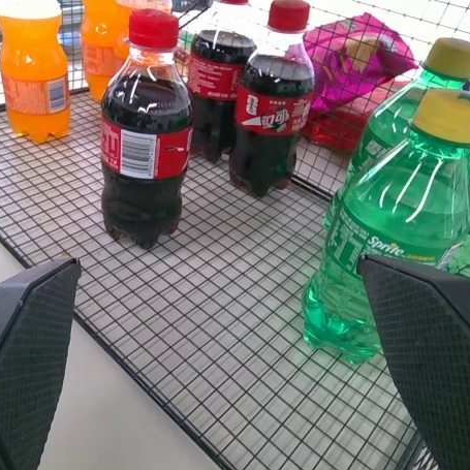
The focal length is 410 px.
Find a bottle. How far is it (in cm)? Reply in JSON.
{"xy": [404, 211], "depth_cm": 19.7}
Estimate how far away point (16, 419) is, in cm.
6.7
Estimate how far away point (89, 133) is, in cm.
45.4
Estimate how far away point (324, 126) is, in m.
0.483
